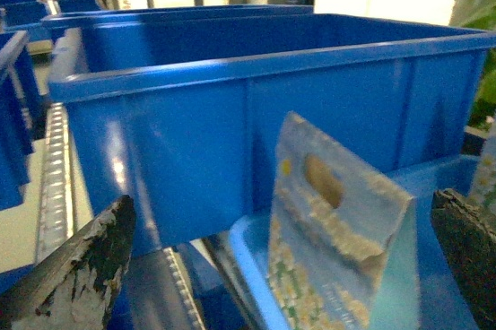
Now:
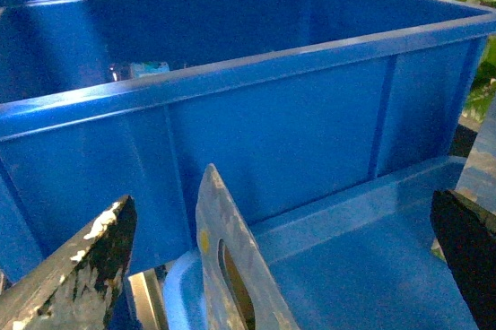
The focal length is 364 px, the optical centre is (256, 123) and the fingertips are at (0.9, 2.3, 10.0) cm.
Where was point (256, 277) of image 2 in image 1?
[344, 160]
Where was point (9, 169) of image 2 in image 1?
[130, 116]
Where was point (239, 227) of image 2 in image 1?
[323, 138]
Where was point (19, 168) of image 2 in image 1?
[137, 116]
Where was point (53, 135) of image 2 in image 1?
[168, 93]
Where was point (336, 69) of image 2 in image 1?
[372, 64]
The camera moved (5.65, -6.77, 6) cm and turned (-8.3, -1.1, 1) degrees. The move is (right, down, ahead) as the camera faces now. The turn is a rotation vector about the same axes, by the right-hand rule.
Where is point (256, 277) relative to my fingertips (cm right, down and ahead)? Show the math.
In image 1: (344, 160)
Lens distortion: small
Without the rotation = (344, 160) rotated by (8.3, 1.1, -1) degrees = (351, 106)
Parallax in y = 106 − 277 = -171 px
Pixels from centre = 106 − 123 = -17 px
Depth = (focal length × move down − pixels from centre × move ahead) ÷ parallax = (364 × (-6.77) − (-17) × 6) ÷ (-171) = (-2464.28 − (-102)) ÷ (-171) = -2362.28 ÷ (-171) = 13.8 cm
Right of the camera = (x − centre x) × depth ÷ focal length = (256 − 256) × 13.8 ÷ 364 = 0.0 cm
Down from the camera = (y − centre y) × depth ÷ focal length = (277 − 123) × 13.8 ÷ 364 = 5.8 cm
Offset = (right, down, depth) − fingertips = (0.0, 5.8, 13.8) − (0.9, 2.3, 10.0) = (-0.9, 3.5, 3.8) cm
Would the fingertips close on that exact spot? no
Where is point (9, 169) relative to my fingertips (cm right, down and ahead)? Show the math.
In image 1: (130, 116)
Lens distortion: small
Without the rotation = (130, 116) rotated by (8.3, 1.1, -1) degrees = (136, 65)
Parallax in x = 136 − 9 = 127 px
Pixels from centre = 136 − 256 = -120 px
Depth = (focal length × move right − pixels from centre × move ahead) ÷ parallax = (364 × 5.65 − (-120) × 6) ÷ 127 = (2056.6 − (-720)) ÷ 127 = 2776.6 ÷ 127 = 21.9 cm
Right of the camera ≈ -15.1 cm
Down from the camera ≈ 2.8 cm
Offset = (right, down, depth) − fingertips = (-15.1, 2.8, 21.9) − (0.9, 2.3, 10.0) = (-16.0, 0.5, 11.9) cm
Would the fingertips close on that exact spot? no
